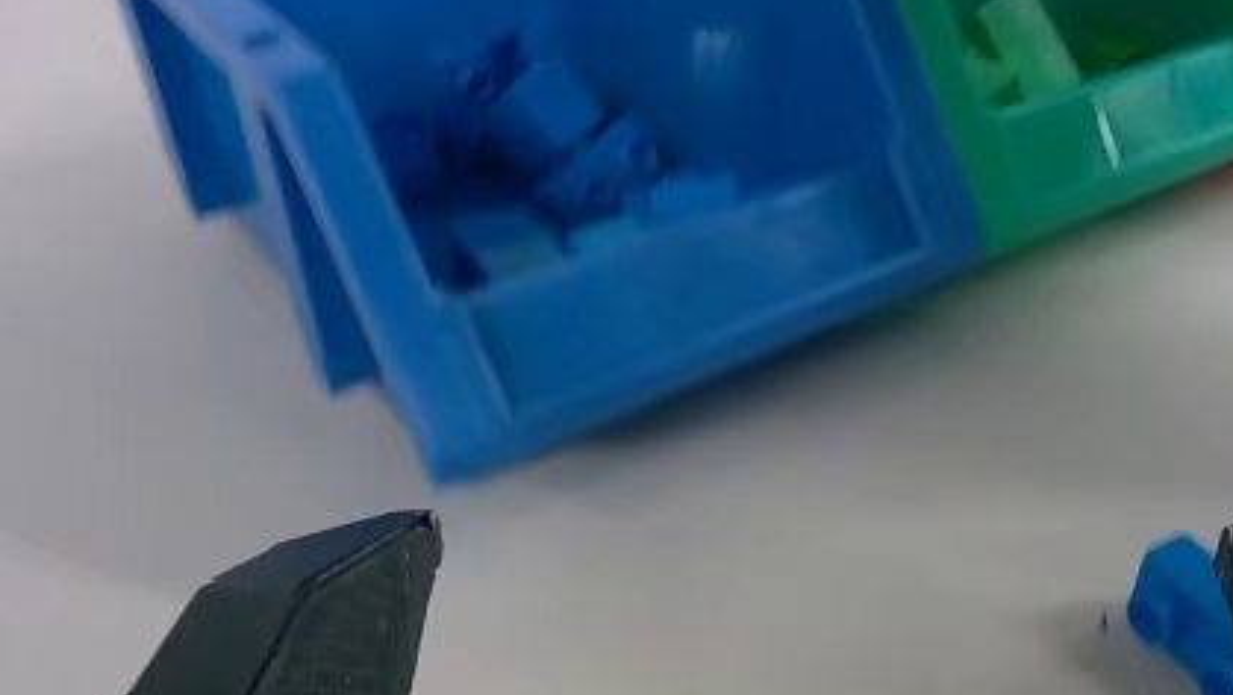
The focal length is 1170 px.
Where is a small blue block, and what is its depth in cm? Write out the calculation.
Position in the image: (504, 245)
Edges: (457, 252), (549, 229)
Apparent size = sqrt((549 - 457)^2 + (252 - 229)^2) = 95 px
True size ≈ 2.3 cm
Depth = focal length * true size / apparent size = 1170 * 2.3 / 95 = 28.3 cm
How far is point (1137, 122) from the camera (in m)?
0.277
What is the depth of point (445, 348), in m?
0.196
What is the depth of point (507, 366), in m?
0.200
